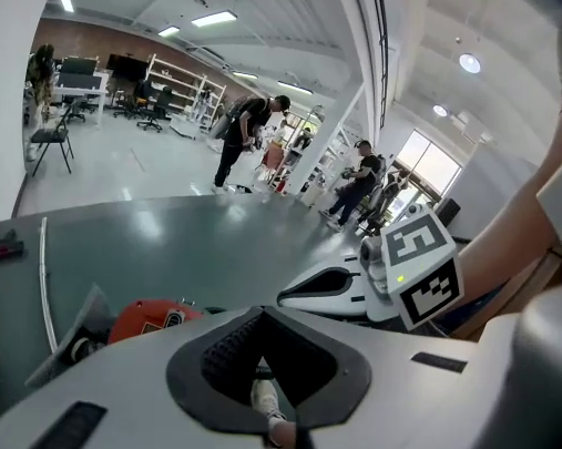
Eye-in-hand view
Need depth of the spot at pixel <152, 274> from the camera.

Roughly 27.0 in

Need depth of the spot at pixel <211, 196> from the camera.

Roughly 63.0 in

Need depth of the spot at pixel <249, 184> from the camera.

Roughly 129.7 in

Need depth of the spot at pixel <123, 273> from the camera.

Roughly 23.2 in

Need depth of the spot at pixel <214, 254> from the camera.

Roughly 40.8 in

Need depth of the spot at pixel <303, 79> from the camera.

Roughly 152.3 in

